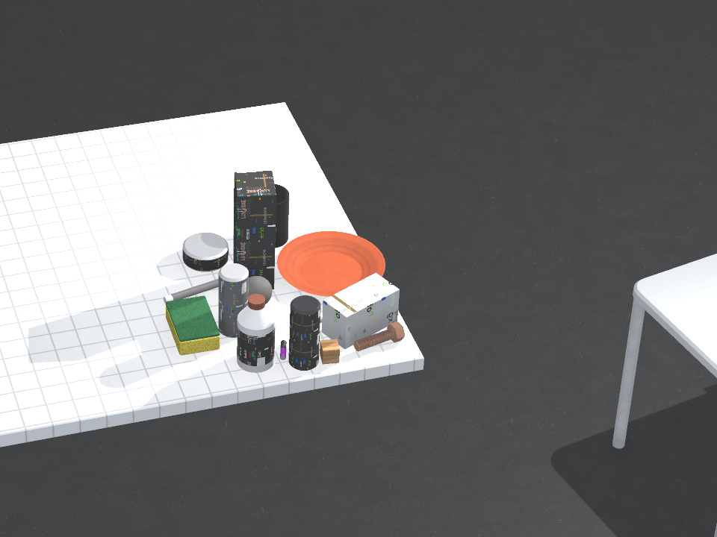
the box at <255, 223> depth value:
4.06m
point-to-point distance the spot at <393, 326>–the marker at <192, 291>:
0.38m
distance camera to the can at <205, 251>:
4.18m
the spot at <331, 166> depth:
6.04m
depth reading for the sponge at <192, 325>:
4.00m
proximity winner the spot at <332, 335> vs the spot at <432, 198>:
the spot at <332, 335>
